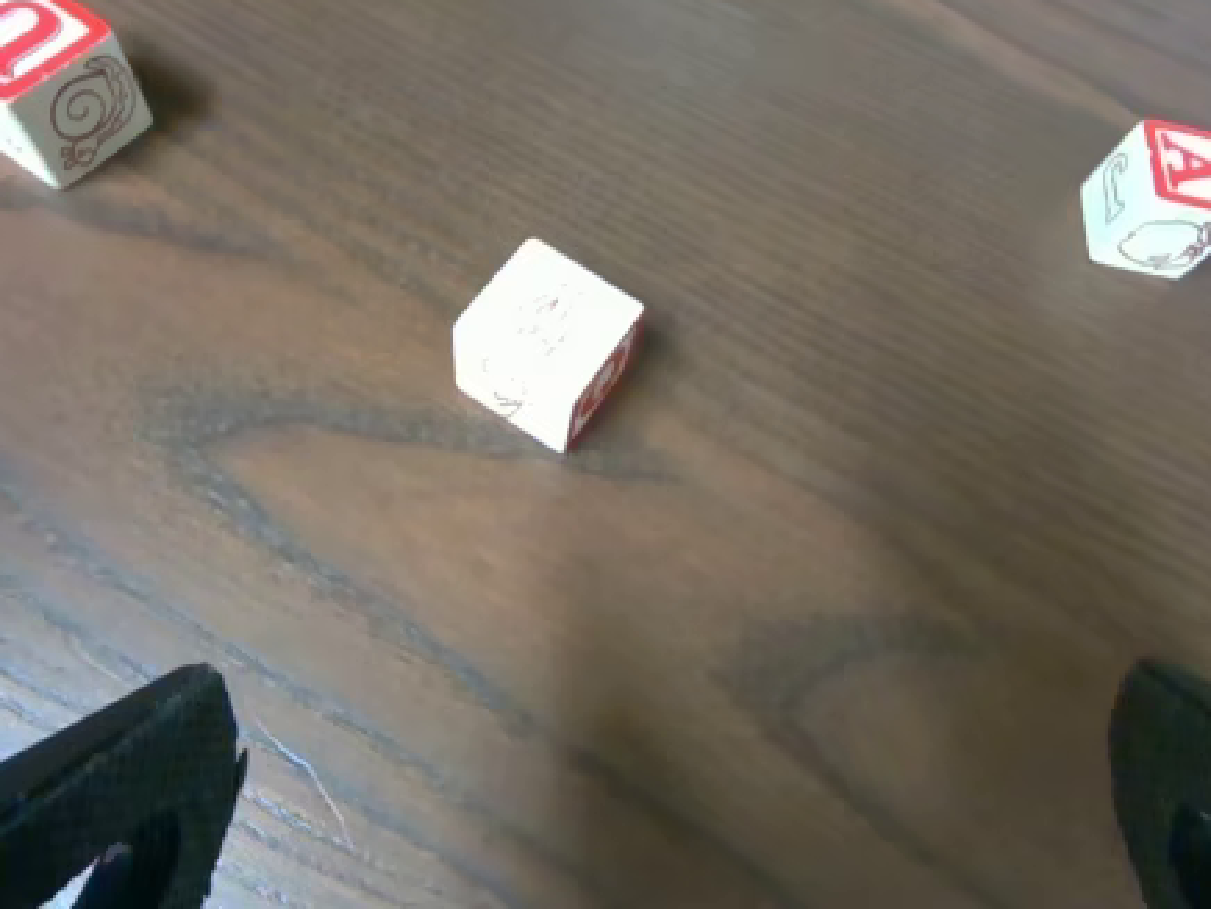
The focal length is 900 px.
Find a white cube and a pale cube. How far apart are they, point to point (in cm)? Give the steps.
White cube: pixel (15, 45), depth ≈ 19.5 cm
Pale cube: pixel (1162, 198), depth ≈ 23.9 cm
Difference in the image plane ≈ 27.6 cm
Depth difference = 23.9 − 19.5 = 4.4 cm
Straight-line distance = √(difference in the image plane² + depth difference²) = √(27.6² + 4.4²) = 27.9 cm
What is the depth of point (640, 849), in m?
0.176
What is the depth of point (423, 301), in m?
0.219
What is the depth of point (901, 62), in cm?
28.4
